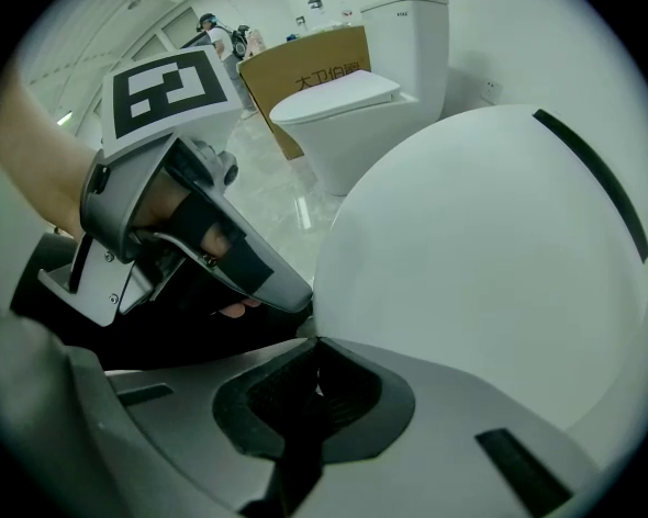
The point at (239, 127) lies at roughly 161.5 cm from the camera.
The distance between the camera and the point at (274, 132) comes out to 81.1 cm.
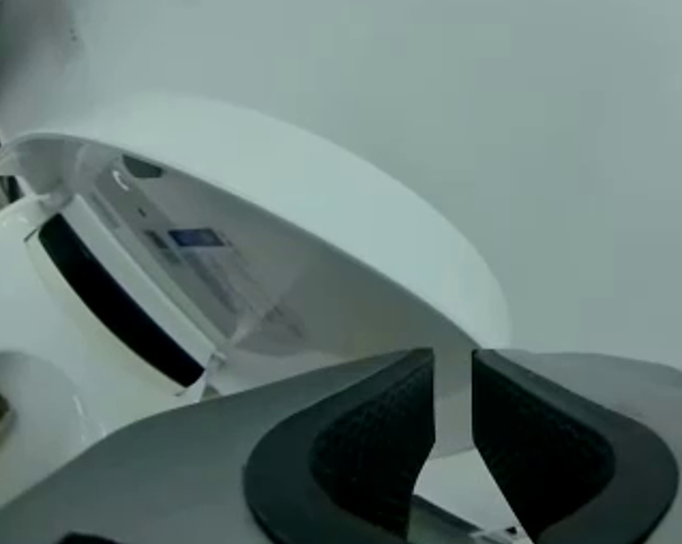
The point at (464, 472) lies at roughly 111.3 cm from the camera.
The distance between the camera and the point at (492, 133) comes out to 44.9 cm.
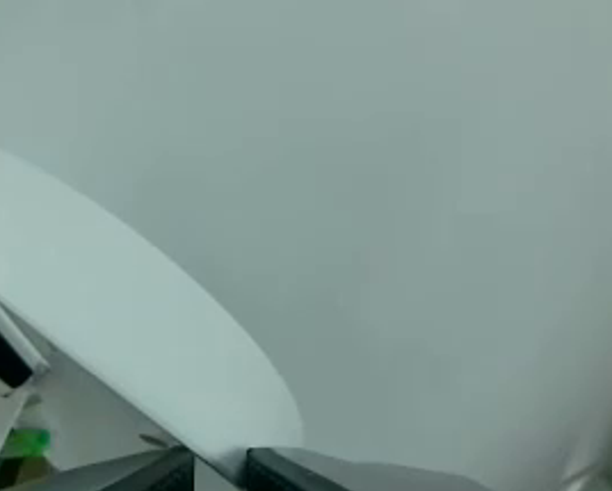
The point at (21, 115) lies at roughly 42.9 cm from the camera.
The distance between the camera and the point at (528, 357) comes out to 98.8 cm.
